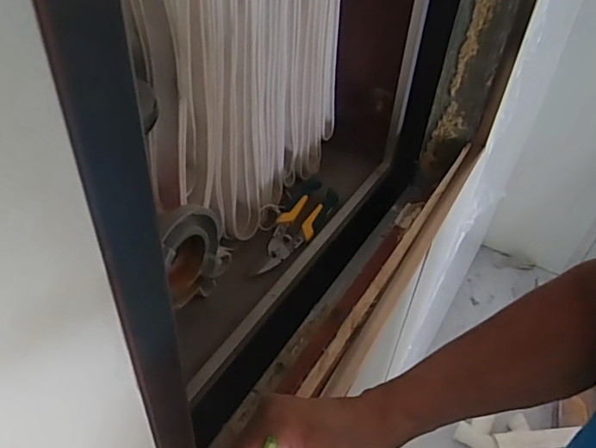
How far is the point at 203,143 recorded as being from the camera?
562 mm

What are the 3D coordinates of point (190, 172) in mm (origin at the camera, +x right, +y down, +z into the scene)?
(-121, -58, 573)

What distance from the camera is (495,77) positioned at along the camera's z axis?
0.687 m

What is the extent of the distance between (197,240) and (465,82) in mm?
455

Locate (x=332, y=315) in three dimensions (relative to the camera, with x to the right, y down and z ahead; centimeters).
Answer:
(4.3, 11.4, 63.2)

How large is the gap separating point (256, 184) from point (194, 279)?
24.7 cm

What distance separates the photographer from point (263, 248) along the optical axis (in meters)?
0.719

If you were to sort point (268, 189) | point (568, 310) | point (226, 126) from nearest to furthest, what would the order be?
point (568, 310) < point (226, 126) < point (268, 189)

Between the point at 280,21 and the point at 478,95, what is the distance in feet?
0.998

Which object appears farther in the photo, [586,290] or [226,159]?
[226,159]

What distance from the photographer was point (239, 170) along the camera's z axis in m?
0.658

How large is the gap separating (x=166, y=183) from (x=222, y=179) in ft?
0.388

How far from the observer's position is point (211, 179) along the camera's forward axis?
1.967ft

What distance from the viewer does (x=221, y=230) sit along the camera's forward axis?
67.4 cm

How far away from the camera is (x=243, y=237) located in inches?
28.47

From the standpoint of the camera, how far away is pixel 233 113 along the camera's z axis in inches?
23.51

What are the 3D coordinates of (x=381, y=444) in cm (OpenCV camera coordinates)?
(5.9, 15.6, 35.8)

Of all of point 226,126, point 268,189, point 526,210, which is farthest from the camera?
point 526,210

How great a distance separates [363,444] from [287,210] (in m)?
0.456

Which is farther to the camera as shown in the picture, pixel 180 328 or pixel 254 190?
pixel 254 190

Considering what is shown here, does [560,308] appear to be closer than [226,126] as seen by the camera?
Yes

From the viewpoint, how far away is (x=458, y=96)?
28.35 inches

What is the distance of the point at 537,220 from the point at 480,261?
0.234 metres
